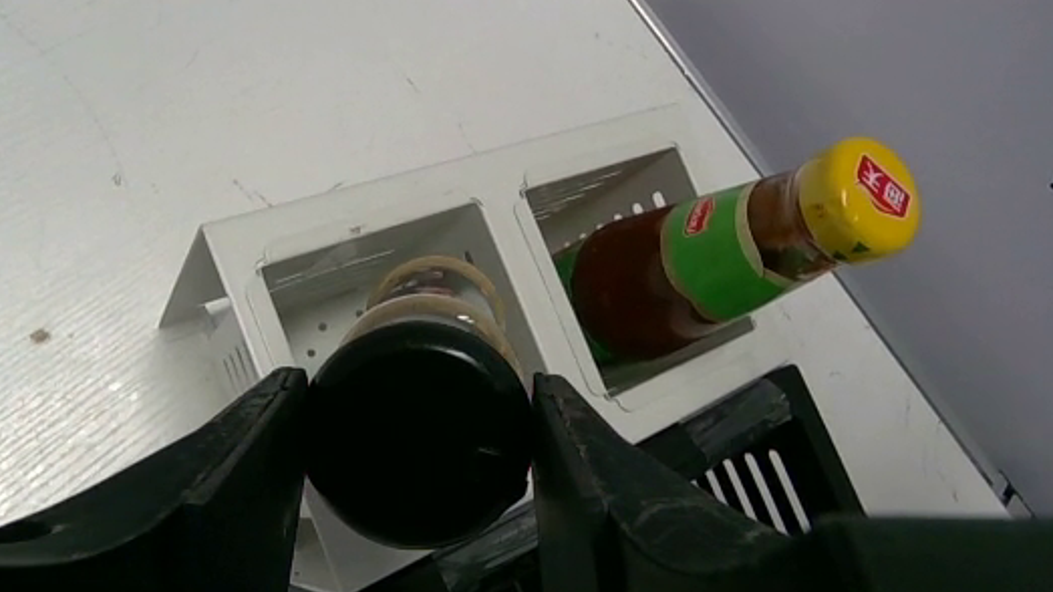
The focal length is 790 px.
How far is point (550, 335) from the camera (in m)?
0.252
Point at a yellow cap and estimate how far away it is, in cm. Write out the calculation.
Location: (858, 198)
Edge pixels: (835, 146), (883, 257)
Span in pixels = √((883 - 835)² + (257 - 146)²) = 121 px
Real span ≈ 3.1 cm
Distance = focal length · real span / span in pixels = 790 · 3.1 / 121 = 20.2 cm
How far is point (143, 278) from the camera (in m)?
0.331
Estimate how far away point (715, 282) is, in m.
0.239
